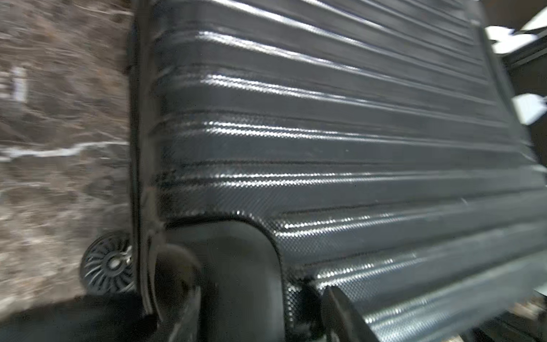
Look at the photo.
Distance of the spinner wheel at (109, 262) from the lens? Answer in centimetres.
The spinner wheel at (109, 262) sits about 23.7 cm away.
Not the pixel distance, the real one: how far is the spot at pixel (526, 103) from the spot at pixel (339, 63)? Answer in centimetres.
I'd say 83.2 cm.
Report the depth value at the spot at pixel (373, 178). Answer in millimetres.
That's 136 mm.
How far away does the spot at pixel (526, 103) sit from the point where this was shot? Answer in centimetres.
Around 67.6 cm.
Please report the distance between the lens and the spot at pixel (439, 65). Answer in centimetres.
Looks like 19.0 cm.
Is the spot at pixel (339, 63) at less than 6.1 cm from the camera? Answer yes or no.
No
